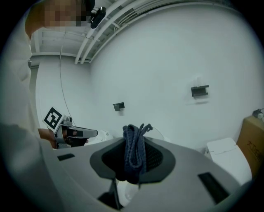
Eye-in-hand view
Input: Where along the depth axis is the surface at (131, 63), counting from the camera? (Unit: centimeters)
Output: That's 85.0 centimeters.
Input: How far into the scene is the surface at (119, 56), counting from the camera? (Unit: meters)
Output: Maybe 0.951 meters.
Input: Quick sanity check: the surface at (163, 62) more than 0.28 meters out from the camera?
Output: Yes
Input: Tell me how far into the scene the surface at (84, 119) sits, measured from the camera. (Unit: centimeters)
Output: 137.1 centimeters or so.
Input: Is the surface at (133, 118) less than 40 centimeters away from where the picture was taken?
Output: No
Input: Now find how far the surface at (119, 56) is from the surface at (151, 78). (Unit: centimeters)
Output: 76.3 centimeters
